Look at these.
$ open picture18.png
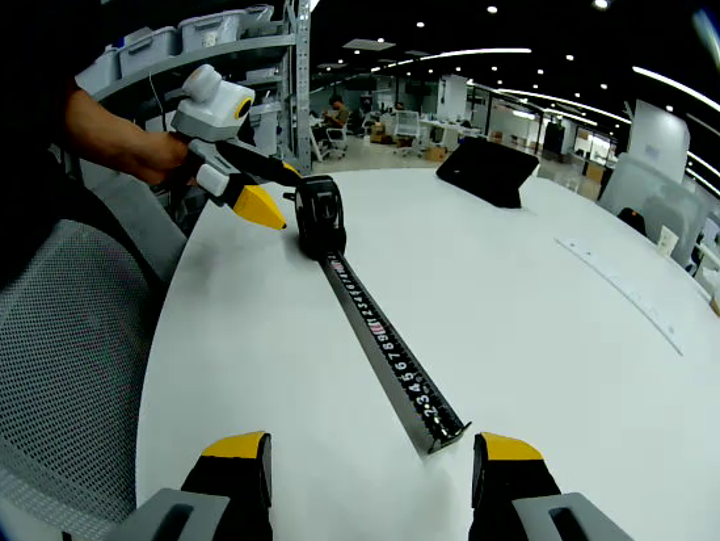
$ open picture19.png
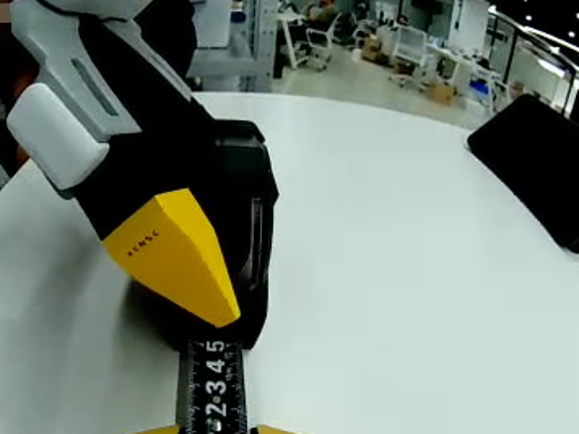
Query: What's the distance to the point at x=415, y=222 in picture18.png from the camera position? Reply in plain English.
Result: About 39.2 cm.
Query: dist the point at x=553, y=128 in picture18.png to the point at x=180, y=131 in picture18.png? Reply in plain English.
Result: Roughly 615.9 cm in a straight line.
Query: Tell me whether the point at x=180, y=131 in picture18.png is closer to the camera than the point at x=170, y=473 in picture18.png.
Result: no
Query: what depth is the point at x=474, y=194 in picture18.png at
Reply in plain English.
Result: It's 53.7 cm away.
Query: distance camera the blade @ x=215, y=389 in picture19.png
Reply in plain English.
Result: Looks like 11.6 cm.
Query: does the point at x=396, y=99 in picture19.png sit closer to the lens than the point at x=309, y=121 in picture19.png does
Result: no
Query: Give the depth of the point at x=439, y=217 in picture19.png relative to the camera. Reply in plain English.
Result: I'd say 28.1 cm.
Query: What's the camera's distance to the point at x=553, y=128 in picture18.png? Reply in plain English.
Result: I'd say 399.7 cm.
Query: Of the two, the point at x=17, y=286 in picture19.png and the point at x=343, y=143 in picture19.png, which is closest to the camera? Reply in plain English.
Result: The point at x=17, y=286 in picture19.png is closest.
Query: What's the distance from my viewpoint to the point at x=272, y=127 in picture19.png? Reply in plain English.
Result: Estimated at 37.6 cm.
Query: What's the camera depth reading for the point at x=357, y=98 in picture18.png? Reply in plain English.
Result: About 485.1 cm.
